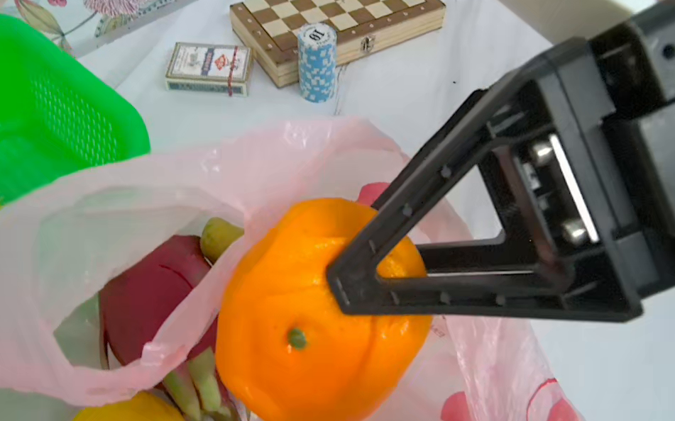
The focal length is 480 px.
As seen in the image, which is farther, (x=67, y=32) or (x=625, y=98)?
(x=67, y=32)

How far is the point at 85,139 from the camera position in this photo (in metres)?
0.42

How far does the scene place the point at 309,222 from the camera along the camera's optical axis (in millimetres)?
159

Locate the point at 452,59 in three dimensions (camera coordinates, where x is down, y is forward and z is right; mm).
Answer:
(-174, 590, 140)

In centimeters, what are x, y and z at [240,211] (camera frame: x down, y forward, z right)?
(0.0, 19.6, -4.0)

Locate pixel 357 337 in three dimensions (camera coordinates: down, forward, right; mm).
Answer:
(37, 149, 6)

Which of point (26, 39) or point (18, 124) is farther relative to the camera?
point (18, 124)

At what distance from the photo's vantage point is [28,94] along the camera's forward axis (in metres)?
0.45

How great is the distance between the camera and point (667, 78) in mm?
104

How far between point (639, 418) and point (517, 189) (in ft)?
1.09

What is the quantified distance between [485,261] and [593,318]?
59mm

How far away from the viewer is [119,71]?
532 millimetres

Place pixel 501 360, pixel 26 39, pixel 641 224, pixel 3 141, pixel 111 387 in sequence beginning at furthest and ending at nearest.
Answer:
1. pixel 3 141
2. pixel 26 39
3. pixel 501 360
4. pixel 111 387
5. pixel 641 224

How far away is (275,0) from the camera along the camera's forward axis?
0.58m

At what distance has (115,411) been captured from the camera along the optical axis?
27.1 centimetres

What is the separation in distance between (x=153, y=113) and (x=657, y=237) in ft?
1.57

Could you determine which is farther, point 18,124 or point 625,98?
point 18,124

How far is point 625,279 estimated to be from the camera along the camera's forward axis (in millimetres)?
118

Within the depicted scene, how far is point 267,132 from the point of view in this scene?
20.3cm

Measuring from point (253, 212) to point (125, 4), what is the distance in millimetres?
534

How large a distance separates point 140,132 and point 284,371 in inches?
10.30

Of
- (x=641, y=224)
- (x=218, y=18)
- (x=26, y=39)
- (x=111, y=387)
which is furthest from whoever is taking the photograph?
(x=218, y=18)
